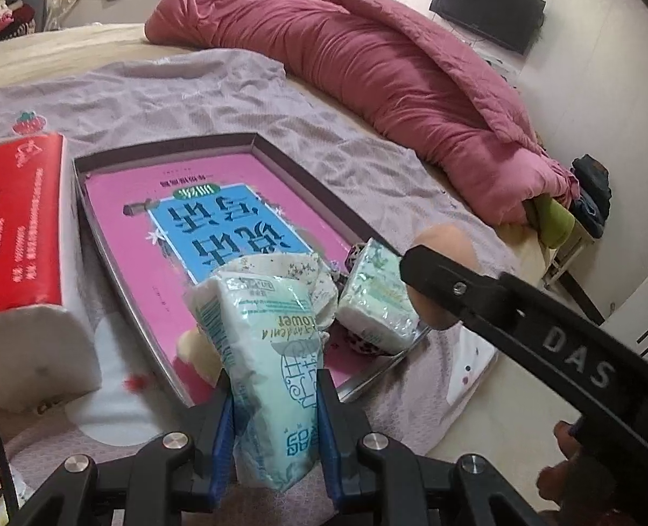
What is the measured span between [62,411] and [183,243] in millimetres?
163

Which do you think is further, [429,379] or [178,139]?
[178,139]

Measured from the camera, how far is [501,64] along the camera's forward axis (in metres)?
1.69

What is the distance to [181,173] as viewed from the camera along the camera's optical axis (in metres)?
0.32

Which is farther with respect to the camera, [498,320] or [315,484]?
[315,484]

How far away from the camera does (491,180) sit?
50.8cm

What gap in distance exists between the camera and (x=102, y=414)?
142 mm

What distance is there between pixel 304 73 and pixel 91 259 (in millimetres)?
824

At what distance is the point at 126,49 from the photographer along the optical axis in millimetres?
715

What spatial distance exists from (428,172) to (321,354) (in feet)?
1.84

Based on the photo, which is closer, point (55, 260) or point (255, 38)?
point (55, 260)

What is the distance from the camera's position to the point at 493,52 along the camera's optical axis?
174.8cm

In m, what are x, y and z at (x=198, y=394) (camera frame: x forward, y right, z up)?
(0.172, -0.072, -0.077)

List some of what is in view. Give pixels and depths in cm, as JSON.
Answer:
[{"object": "box lid", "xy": [227, 172], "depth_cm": 35.2}, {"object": "red tissue box", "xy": [7, 237], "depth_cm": 10.6}, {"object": "pale green tissue pack", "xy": [268, 367], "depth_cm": 10.1}]

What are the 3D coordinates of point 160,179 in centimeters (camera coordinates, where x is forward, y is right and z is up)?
(30.0, -16.4, 8.8)

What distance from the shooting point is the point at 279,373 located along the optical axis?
0.10 metres

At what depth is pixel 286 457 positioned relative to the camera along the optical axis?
0.09 m

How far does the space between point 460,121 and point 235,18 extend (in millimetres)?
753
